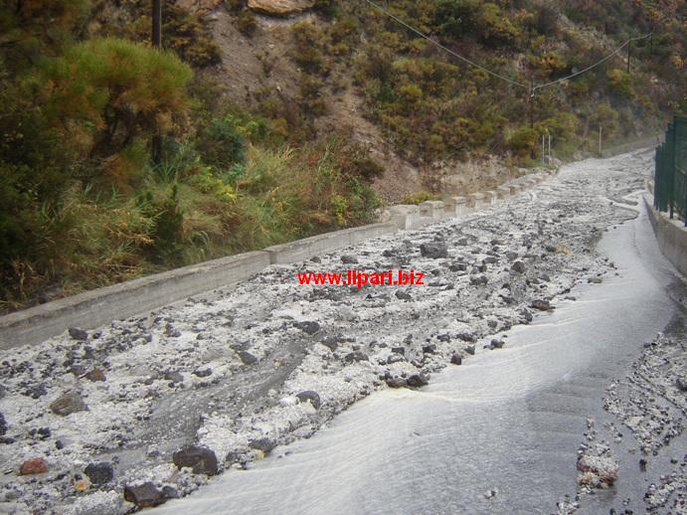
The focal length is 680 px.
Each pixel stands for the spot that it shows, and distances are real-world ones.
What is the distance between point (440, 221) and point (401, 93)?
12.5 meters

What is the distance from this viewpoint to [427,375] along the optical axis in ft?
17.2

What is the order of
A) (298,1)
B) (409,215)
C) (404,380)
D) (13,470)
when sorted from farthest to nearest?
(298,1)
(409,215)
(404,380)
(13,470)

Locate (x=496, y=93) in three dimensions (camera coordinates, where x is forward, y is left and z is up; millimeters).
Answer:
(31359, -7016, 7494)

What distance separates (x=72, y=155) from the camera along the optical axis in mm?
7254

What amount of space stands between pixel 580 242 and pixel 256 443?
8507 millimetres

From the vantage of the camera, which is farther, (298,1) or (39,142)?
(298,1)

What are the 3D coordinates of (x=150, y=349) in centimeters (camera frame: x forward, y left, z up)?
(566, 159, -76)

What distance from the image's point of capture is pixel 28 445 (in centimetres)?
404

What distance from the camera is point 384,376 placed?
5.15m

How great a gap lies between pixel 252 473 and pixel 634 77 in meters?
51.0

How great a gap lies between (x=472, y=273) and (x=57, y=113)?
5164 millimetres

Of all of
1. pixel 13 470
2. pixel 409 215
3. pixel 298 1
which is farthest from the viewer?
pixel 298 1

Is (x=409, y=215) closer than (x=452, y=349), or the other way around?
(x=452, y=349)

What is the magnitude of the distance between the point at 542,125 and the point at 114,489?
31428mm

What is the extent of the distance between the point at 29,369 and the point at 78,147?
3.34m

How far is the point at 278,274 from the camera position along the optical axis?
849 cm

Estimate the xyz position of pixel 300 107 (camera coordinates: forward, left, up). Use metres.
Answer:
(23.23, 1.45, 5.08)

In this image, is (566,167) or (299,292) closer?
(299,292)

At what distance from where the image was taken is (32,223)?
6.15m

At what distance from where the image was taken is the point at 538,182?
893 inches

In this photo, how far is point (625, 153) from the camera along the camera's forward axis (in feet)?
128

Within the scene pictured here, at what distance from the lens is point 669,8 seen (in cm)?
5869
